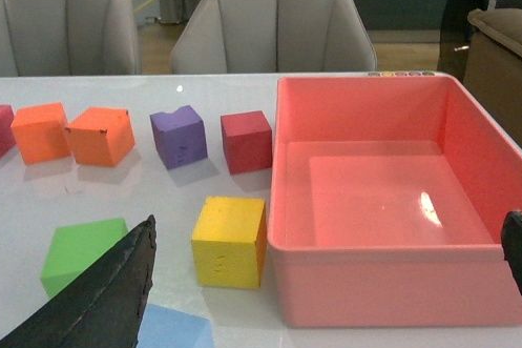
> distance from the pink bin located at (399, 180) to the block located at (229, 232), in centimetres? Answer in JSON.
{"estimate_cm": 26.6}
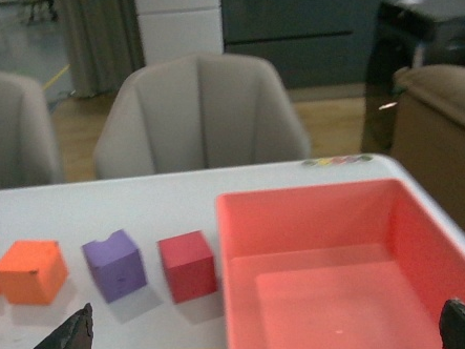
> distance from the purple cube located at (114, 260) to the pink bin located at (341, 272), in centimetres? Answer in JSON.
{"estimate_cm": 28.7}
